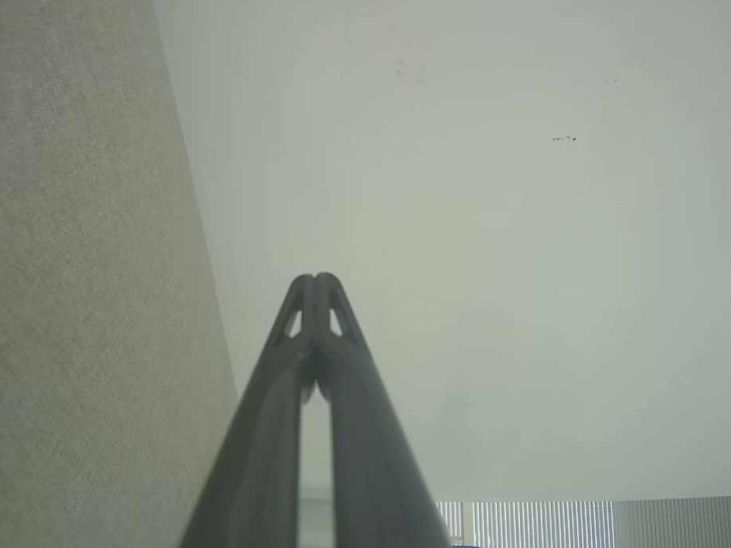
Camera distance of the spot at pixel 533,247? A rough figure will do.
That's 27 inches.
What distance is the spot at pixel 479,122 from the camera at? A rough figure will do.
Estimated at 22 inches.
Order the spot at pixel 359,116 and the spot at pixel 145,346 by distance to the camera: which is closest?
I'd say the spot at pixel 145,346.
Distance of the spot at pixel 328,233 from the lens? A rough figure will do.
About 26 inches from the camera.
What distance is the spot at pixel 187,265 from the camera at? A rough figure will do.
Close to 13 inches.
